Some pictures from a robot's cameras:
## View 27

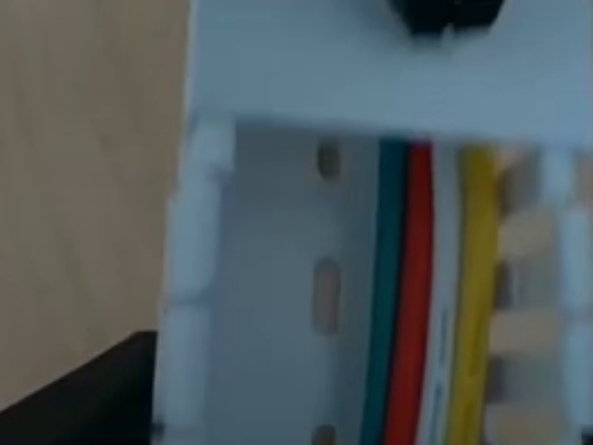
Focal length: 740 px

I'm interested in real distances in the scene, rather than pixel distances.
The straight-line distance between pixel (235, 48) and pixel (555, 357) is 6cm.
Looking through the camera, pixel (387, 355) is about 10cm away.
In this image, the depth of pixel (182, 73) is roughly 13cm.
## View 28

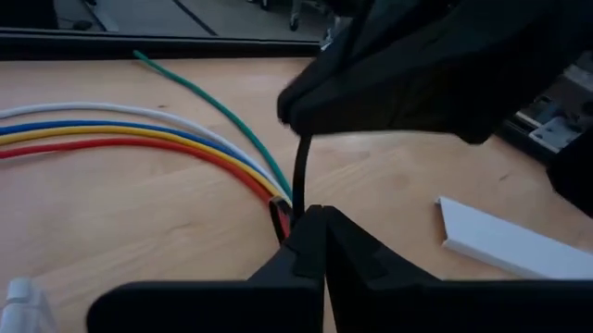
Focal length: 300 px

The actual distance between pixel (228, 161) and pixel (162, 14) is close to 268cm.
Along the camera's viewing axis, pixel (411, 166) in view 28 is 30cm out.
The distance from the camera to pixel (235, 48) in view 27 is 9cm.
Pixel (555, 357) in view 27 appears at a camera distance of 9cm.
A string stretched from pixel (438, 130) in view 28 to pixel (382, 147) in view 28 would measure 20cm.
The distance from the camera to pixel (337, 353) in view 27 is 11cm.
